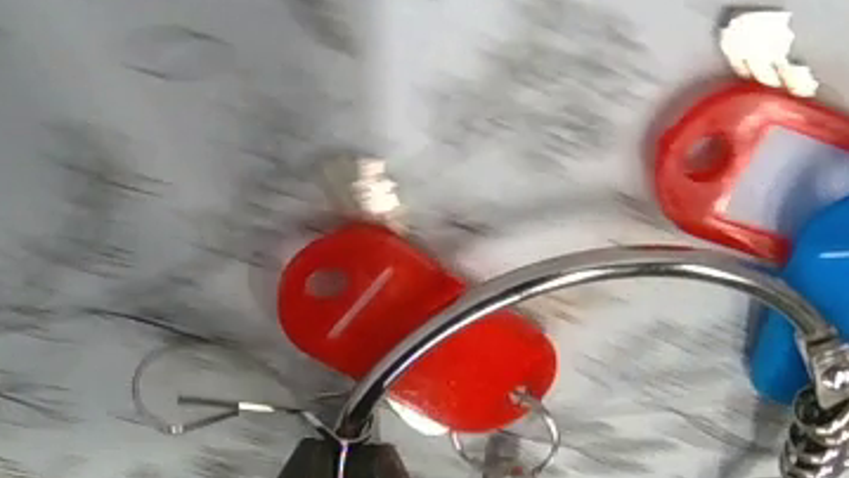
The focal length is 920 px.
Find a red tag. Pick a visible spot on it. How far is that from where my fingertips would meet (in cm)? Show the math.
Where the fingertips would meet: at (335, 462), depth ≈ 14.9 cm
Red tag: at (743, 119), depth ≈ 12.2 cm
Forward = object depth - fingertip depth = 12.2 - 14.9 = -2.7 cm
Right of the fingertips ≈ 5.5 cm
Down from the fingertips ≈ -4.9 cm
Straight-line distance = sqrt(forward^2 + right^2 + down^2) = sqrt((-2.7)^2 + 5.5^2 + (-4.9)^2) = 7.8 cm
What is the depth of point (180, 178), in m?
0.122
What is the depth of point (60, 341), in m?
0.136
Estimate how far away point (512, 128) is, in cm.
12.2
